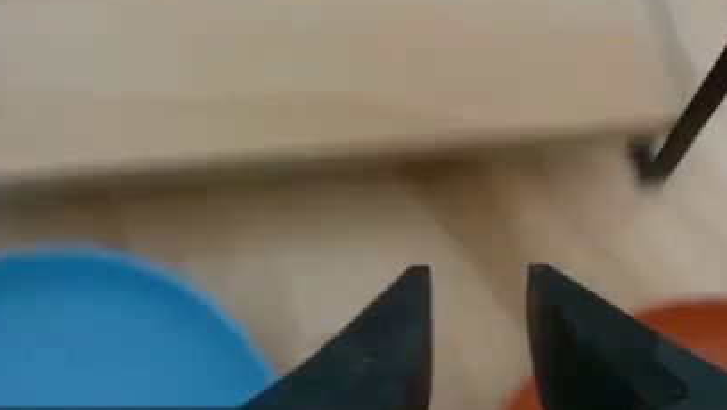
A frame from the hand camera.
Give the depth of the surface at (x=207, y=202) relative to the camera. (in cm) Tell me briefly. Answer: That's 23.7 cm.
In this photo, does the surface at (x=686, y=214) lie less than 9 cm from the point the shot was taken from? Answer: no
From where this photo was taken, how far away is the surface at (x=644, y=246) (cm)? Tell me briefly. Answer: Around 20.9 cm.
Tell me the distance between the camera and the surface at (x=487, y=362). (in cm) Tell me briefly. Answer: It's about 19.8 cm away.
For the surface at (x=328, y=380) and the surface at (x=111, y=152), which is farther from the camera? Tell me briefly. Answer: Farther: the surface at (x=111, y=152)
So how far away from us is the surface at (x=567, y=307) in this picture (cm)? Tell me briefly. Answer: 8.3 cm.
